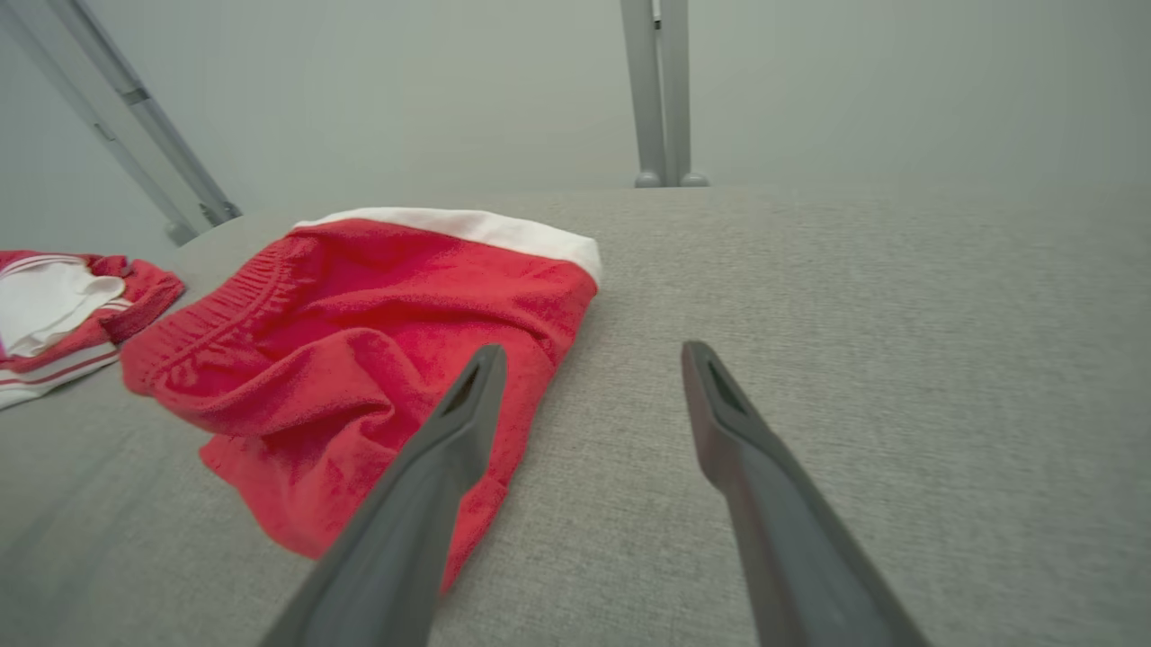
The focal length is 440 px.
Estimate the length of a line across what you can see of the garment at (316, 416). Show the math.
True size ≈ 14.3 cm
Opposite edges: (266, 530), (409, 209)
Size in pixels = √((409 − 266)² + (530 − 209)²) = 351 px
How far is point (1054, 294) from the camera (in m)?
0.202
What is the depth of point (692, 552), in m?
0.152
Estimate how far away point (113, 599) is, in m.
0.187
